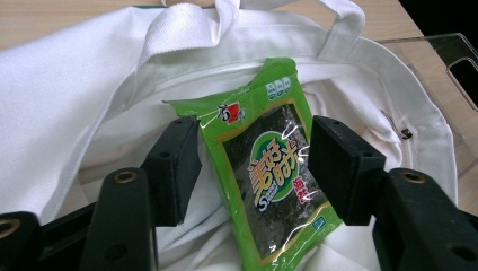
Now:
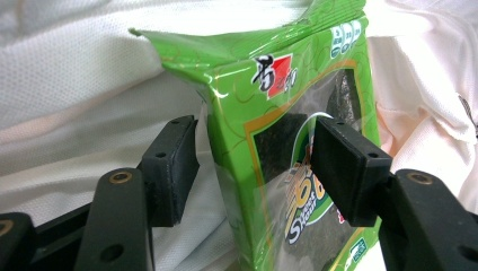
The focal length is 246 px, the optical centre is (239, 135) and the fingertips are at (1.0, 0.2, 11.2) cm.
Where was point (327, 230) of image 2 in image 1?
[291, 207]
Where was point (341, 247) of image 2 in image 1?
[304, 221]
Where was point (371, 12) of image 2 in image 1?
[301, 69]
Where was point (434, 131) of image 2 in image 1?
[371, 138]
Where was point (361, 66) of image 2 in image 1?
[299, 101]
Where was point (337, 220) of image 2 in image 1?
[298, 201]
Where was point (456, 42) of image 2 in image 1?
[374, 76]
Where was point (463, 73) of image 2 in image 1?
[386, 96]
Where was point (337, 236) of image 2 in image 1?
[300, 212]
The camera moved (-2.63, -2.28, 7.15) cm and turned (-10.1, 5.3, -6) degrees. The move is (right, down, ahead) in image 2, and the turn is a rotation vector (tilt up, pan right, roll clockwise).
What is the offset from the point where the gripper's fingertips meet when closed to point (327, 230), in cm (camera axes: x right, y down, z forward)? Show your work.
In image 1: (291, 207)
Lens distortion: small
Corrected for the turn = (291, 207) rotated by (10.1, -5.3, 6) degrees = (261, 165)
Disparity in x = 261 − 327 = -66 px
Pixels from centre = 261 − 239 = 22 px
Depth = (focal length × move right − pixels from centre × move ahead) ÷ disparity = (246 × (-2.63) − 22 × 7.15) ÷ (-66) = (-646.98 − 157.3) ÷ (-66) = -804.28 ÷ (-66) = 12.2 cm
Right of the camera = (x − centre x) × depth ÷ focal length = (327 − 239) × 12.2 ÷ 246 = 4.4 cm
Down from the camera = (y − centre y) × depth ÷ focal length = (230 − 135) × 12.2 ÷ 246 = 4.7 cm
Offset = (right, down, depth) − fingertips = (4.4, 4.7, 12.2) − (1.0, 0.2, 11.2) = (3.4, 4.5, 1.0) cm
Between the fingers? no
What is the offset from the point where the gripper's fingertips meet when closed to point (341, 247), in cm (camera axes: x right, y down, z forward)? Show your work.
In image 1: (304, 221)
Lens distortion: small
Corrected for the turn = (304, 221) rotated by (10.1, -5.3, 6) degrees = (271, 178)
Disparity in x = 271 − 341 = -70 px
Pixels from centre = 271 − 239 = 32 px
Depth = (focal length × move right − pixels from centre × move ahead) ÷ disparity = (246 × (-2.63) − 32 × 7.15) ÷ (-70) = (-646.98 − 228.8) ÷ (-70) = -875.78 ÷ (-70) = 12.5 cm
Right of the camera = (x − centre x) × depth ÷ focal length = (341 − 239) × 12.5 ÷ 246 = 5.2 cm
Down from the camera = (y − centre y) × depth ÷ focal length = (247 − 135) × 12.5 ÷ 246 = 5.7 cm
Offset = (right, down, depth) − fingertips = (5.2, 5.7, 12.5) − (1.0, 0.2, 11.2) = (4.2, 5.5, 1.3) cm
Between the fingers? no
